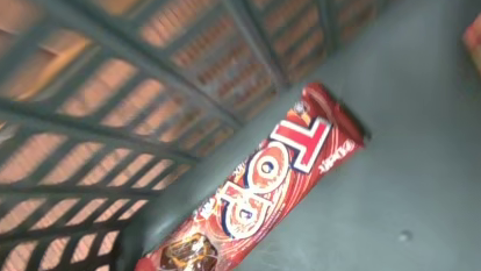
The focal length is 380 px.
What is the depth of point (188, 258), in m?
0.24
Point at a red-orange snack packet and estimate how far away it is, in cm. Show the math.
Position in the image: (315, 138)
Edge pixels: (222, 185), (268, 233)
Size in the image = √((268 - 222)² + (233 - 185)²) = 66 px
True size ≈ 4.2 cm
Distance = focal length · true size / size in the image = 380 · 4.2 / 66 = 24.2 cm
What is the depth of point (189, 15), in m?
0.12
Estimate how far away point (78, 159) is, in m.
0.15
